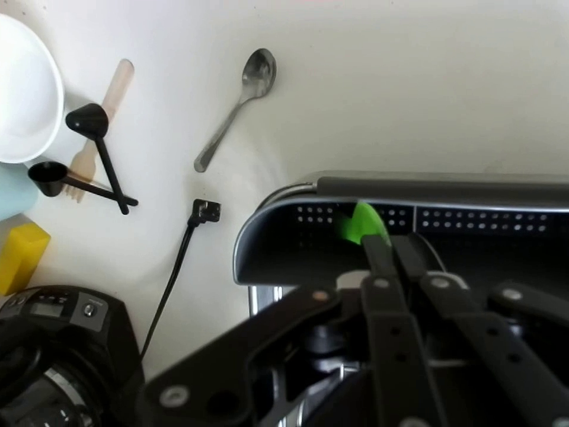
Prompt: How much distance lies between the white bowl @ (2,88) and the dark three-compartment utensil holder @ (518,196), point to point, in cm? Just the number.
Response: 49.6

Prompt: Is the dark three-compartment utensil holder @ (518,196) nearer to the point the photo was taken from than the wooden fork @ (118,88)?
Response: Yep.

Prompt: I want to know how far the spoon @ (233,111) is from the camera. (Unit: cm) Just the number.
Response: 40.2

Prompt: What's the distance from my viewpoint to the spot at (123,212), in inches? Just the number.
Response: 18.0

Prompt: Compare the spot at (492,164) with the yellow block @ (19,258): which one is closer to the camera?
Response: spot at (492,164)

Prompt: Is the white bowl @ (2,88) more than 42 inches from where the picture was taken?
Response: Nope.

